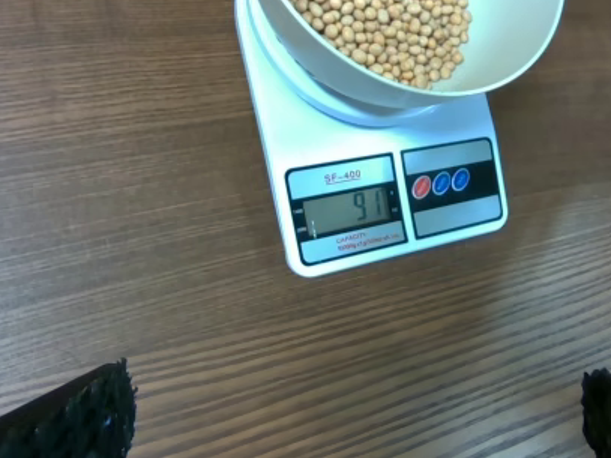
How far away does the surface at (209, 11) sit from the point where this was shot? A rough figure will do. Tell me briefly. The distance between the lens and the surface at (209, 11) is 30 cm.
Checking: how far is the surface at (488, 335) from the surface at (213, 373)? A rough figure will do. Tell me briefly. The 3D distance between the surface at (488, 335) and the surface at (213, 373) comes to 18 cm.
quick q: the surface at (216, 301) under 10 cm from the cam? nope
